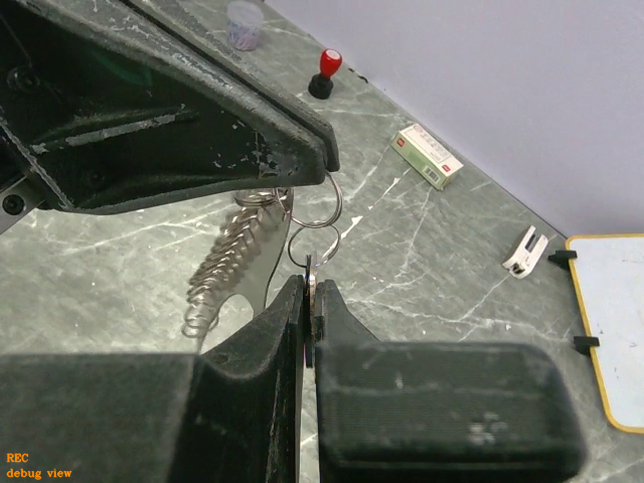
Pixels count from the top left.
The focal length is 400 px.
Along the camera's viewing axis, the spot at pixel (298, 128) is 10cm out.
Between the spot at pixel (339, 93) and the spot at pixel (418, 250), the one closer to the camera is the spot at pixel (418, 250).
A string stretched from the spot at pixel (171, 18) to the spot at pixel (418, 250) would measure 51cm.
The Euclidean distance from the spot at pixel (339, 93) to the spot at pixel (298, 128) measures 65cm.
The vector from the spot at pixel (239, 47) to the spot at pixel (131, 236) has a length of 41cm.
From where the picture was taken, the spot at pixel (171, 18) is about 10cm away.
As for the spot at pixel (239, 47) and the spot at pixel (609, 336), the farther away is the spot at pixel (239, 47).
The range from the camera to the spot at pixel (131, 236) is 44cm.
